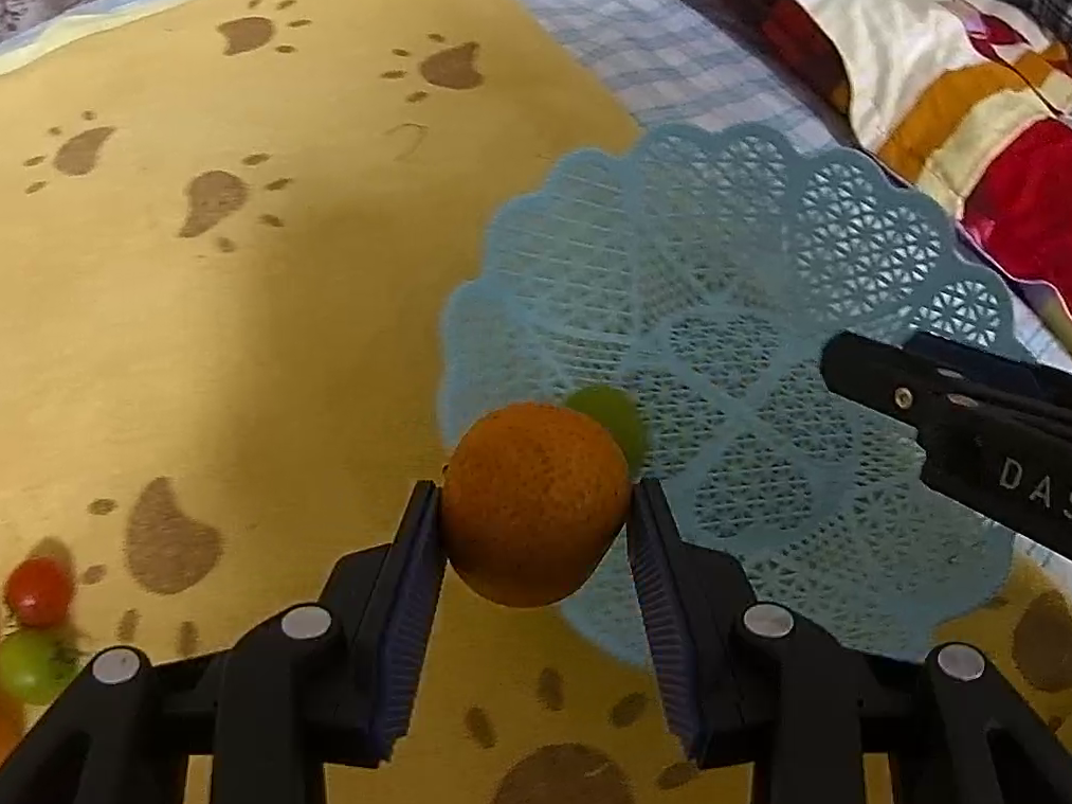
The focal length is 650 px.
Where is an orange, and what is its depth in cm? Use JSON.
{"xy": [534, 481], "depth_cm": 10.7}
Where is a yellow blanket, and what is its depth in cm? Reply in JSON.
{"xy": [152, 261], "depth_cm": 25.9}
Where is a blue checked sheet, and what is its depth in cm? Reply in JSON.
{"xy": [658, 40], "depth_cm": 41.4}
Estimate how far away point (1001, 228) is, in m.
0.29
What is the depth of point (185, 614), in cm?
18.1
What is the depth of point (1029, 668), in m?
0.16
